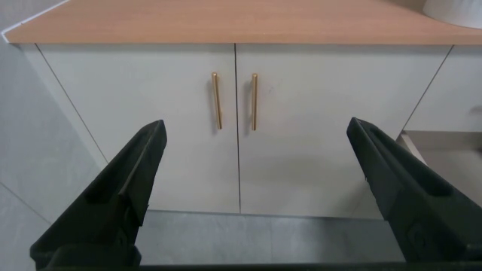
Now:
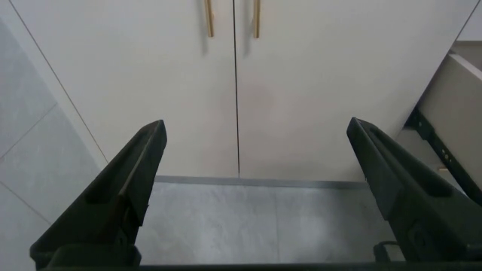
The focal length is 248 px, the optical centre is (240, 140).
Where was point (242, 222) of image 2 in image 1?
[243, 249]
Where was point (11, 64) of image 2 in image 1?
[67, 142]
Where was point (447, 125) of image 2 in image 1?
hidden
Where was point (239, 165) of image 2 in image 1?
[240, 204]
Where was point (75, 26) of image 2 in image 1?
[116, 116]
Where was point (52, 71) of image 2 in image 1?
[94, 141]
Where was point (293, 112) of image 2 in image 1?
[283, 171]
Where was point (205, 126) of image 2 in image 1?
[213, 178]
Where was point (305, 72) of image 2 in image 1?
[292, 147]
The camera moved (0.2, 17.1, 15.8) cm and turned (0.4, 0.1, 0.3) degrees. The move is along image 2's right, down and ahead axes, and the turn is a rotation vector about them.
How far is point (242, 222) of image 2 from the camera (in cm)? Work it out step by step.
In image 1: (243, 249)
Lens distortion: small
Without the rotation = (243, 249) rotated by (-0.4, -0.1, -0.3) degrees = (243, 251)
Parallax in y = 251 - 222 = 29 px
Pixels from centre = 251 - 140 = 111 px
Depth = (focal length * move down - pixels from centre * move ahead) / parallax = (248 * 17.1 - 111 * 15.8) / 29 = (4240.8 - 1753.8) / 29 = 2487 / 29 = 85.8 cm
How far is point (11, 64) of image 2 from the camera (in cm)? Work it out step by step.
In image 1: (67, 142)
Lens distortion: too large to triangulate
Estimated depth ~ 50.6 cm
